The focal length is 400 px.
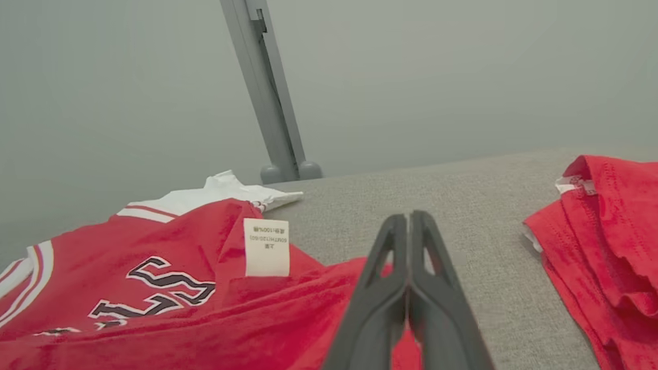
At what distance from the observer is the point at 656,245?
0.19 meters

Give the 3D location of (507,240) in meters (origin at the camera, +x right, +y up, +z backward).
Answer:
(0.125, -0.039, -0.263)

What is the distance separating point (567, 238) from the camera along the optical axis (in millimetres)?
227

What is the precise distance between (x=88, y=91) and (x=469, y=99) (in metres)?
0.62

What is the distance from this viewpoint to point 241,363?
17.9 centimetres

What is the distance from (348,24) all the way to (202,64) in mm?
239

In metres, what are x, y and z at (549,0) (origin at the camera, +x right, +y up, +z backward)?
(0.331, 0.282, -0.551)

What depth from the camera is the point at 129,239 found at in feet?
1.10

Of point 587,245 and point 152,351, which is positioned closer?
point 152,351

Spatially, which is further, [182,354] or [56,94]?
[56,94]

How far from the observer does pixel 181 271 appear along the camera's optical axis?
0.930 ft

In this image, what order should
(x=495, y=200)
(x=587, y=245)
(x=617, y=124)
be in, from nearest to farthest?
1. (x=587, y=245)
2. (x=495, y=200)
3. (x=617, y=124)

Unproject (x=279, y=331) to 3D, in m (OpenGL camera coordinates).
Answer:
(-0.022, -0.066, -0.184)

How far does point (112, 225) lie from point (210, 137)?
1.255 ft

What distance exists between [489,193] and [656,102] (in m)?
0.53

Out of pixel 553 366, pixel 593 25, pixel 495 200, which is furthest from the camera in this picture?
pixel 593 25

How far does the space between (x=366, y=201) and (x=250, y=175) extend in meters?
0.44

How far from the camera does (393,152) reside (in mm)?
699

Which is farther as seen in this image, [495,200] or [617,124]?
[617,124]

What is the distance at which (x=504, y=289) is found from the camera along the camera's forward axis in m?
0.23

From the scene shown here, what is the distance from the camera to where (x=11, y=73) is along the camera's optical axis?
0.71 meters

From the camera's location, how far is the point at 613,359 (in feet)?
0.56

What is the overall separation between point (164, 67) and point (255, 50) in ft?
0.48
